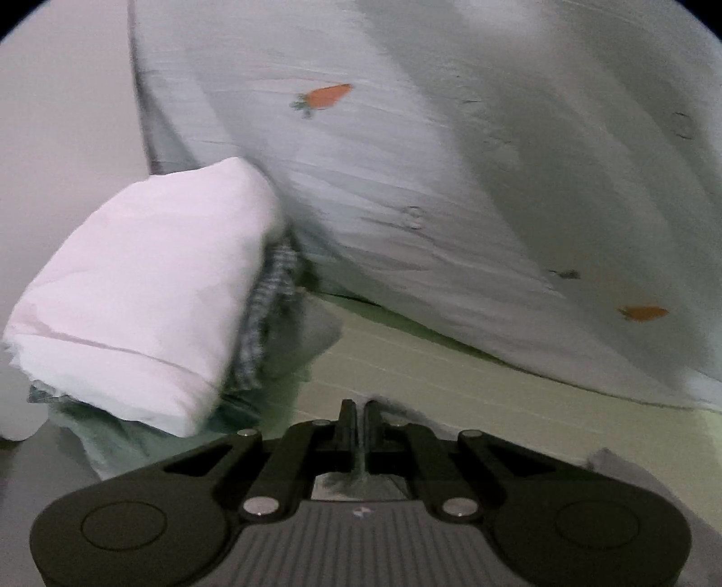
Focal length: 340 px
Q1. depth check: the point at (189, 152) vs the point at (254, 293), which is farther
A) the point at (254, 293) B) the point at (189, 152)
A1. B)

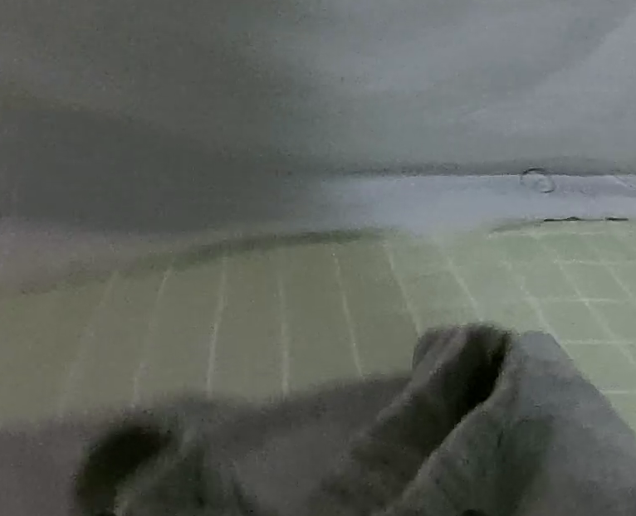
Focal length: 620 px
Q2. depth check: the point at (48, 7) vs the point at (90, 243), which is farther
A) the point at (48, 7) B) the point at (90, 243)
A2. B)

